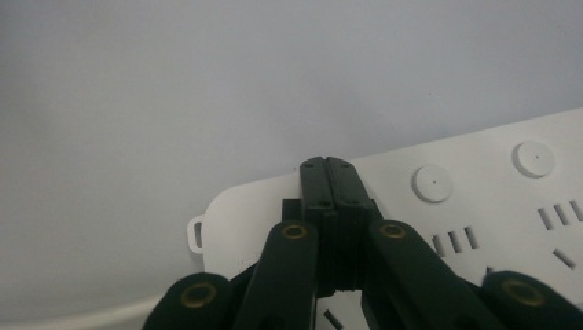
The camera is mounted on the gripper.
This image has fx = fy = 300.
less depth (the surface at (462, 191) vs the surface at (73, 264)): The surface at (462, 191)
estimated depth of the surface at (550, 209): 10.9cm
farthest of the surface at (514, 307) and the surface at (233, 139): The surface at (233, 139)
